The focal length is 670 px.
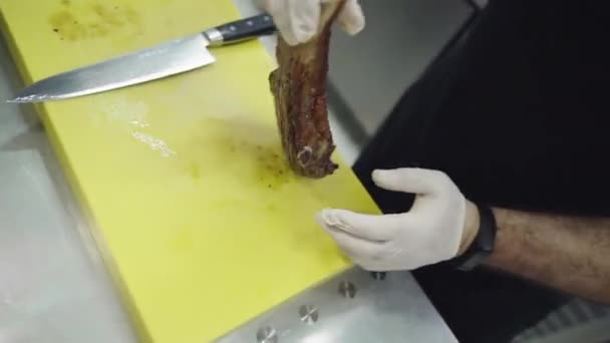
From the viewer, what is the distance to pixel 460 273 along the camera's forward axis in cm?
93

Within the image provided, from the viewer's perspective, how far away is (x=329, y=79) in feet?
4.07

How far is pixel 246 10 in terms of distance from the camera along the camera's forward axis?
3.91 ft

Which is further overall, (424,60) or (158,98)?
(424,60)

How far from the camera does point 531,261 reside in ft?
2.60

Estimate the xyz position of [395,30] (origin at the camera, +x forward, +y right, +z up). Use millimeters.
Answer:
(1086, 148, 229)

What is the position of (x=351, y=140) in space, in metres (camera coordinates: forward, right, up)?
(1.18, 0.08, 0.05)

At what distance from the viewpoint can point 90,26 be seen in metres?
0.92

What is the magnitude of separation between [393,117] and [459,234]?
1.14 ft

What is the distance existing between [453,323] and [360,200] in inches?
11.2

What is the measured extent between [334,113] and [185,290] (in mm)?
547

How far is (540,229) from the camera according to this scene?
794 millimetres

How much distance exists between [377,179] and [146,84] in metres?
0.34

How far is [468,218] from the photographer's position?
2.55 ft

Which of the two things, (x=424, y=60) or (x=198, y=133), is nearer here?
(x=198, y=133)

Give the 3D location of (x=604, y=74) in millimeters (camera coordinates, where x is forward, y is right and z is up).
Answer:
(768, 344, 111)

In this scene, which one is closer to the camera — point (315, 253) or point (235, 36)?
point (315, 253)

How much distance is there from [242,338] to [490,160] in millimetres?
387

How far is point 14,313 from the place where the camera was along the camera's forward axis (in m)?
0.75

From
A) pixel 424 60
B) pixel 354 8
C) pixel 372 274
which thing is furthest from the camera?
pixel 424 60

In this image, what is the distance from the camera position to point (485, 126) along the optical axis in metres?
0.87

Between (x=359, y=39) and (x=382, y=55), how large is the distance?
54 millimetres

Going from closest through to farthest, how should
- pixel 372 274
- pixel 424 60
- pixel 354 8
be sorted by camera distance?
pixel 354 8 → pixel 372 274 → pixel 424 60
